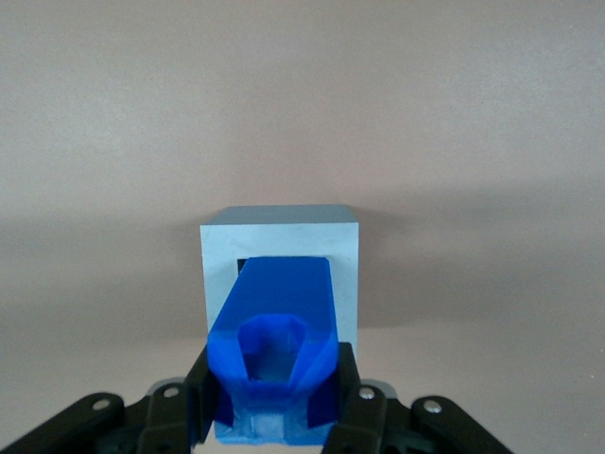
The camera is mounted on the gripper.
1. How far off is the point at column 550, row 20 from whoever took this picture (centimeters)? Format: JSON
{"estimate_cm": 25.9}
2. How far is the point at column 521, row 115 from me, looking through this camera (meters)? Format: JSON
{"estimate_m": 0.271}
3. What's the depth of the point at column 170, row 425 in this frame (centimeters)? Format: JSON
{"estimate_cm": 8.8}
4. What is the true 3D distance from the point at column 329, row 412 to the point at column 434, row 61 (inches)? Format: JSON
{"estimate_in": 9.7}
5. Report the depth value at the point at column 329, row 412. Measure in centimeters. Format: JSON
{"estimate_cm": 12.0}
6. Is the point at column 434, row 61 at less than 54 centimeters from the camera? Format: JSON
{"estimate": true}
